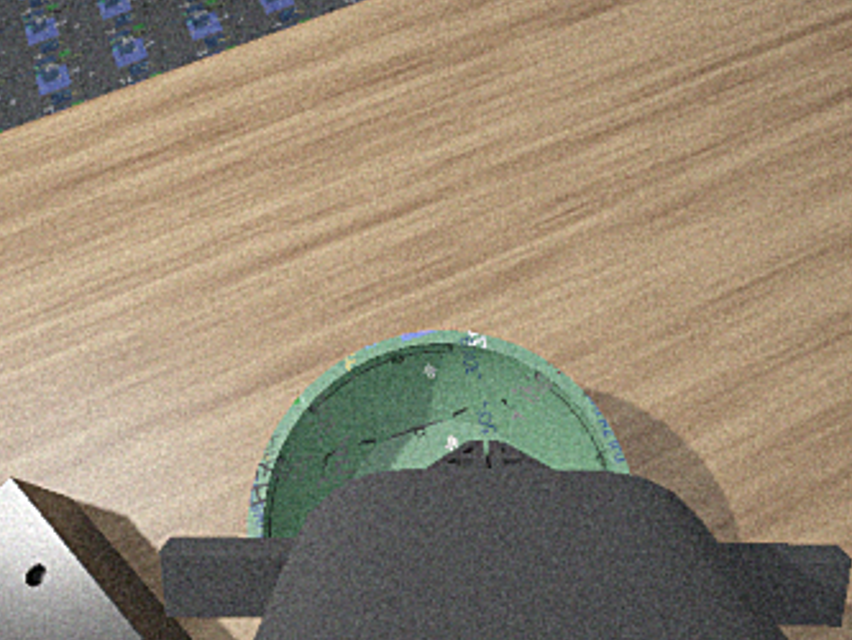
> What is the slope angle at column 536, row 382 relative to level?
72 deg
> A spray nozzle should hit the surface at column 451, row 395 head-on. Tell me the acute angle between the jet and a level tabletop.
37 deg
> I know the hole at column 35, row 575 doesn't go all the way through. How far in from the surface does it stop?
0.004 metres
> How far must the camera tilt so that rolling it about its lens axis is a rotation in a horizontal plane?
27 deg
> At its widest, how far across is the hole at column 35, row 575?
0.007 metres
